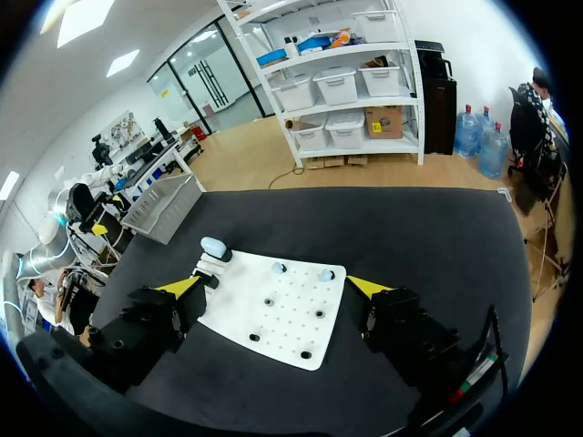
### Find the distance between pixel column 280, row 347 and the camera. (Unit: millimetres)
218 mm

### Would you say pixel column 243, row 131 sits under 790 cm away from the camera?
Yes

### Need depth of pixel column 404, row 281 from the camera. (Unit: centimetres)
21.9 cm

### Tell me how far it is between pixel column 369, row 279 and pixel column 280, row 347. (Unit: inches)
6.2 in

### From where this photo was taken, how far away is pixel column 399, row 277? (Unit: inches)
8.9 in

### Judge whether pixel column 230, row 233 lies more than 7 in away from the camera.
Yes

